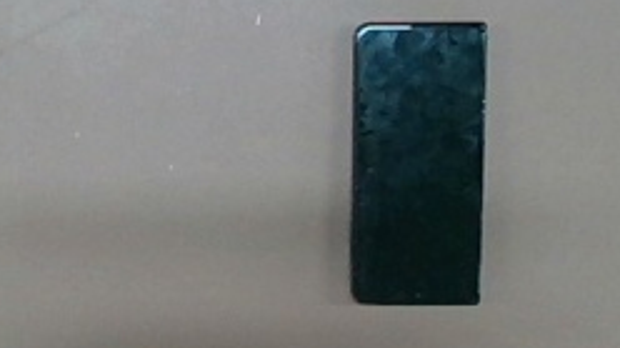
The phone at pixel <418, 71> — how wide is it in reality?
~0.071 metres.

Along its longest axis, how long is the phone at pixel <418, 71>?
~0.154 metres.

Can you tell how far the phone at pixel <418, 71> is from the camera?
~0.524 metres.

